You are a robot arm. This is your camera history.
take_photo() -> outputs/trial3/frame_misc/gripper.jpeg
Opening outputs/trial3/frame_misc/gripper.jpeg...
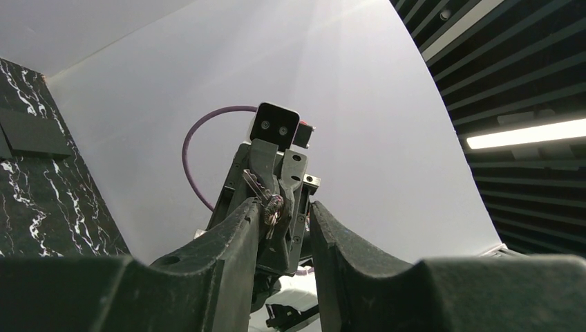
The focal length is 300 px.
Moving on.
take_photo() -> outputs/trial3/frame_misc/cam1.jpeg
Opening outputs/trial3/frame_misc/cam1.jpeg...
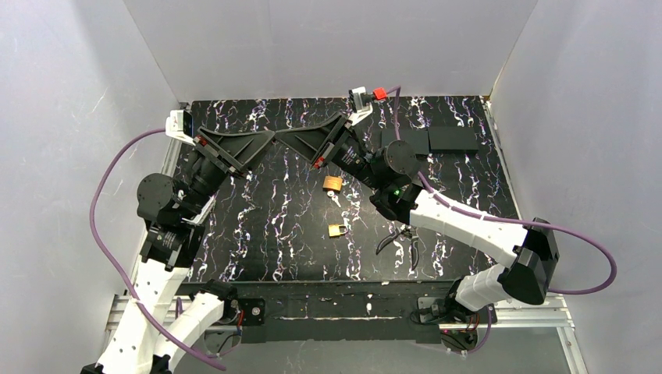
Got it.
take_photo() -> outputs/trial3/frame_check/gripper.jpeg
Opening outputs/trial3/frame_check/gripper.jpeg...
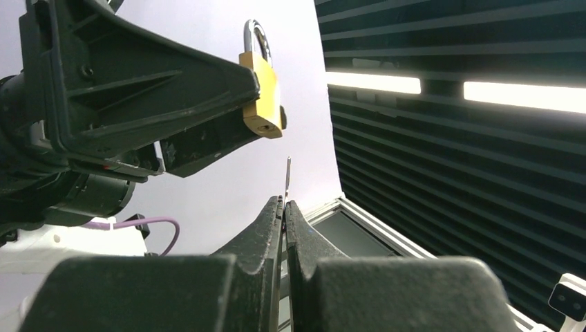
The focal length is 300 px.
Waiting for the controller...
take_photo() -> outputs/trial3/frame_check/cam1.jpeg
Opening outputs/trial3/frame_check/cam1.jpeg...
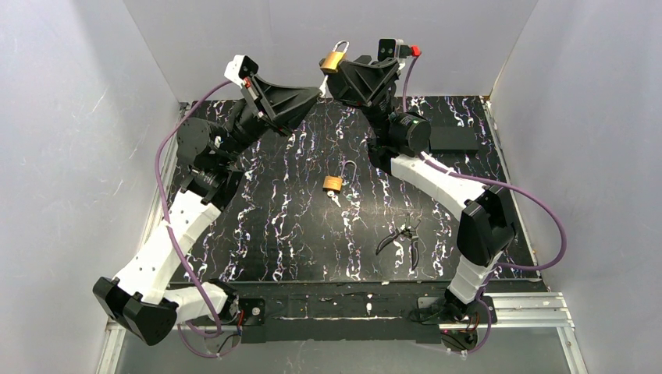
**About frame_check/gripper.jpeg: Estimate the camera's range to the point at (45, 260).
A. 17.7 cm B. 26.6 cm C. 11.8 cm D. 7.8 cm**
B

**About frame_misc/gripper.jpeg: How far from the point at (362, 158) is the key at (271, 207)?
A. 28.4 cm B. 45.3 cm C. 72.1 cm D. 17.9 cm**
C

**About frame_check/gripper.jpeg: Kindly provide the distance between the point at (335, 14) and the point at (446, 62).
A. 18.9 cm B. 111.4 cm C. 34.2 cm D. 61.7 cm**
B

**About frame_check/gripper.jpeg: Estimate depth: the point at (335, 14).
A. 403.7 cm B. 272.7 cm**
B

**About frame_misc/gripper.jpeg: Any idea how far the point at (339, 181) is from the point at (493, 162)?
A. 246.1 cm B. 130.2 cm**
A

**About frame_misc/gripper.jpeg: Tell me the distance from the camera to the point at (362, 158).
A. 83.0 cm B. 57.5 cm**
A

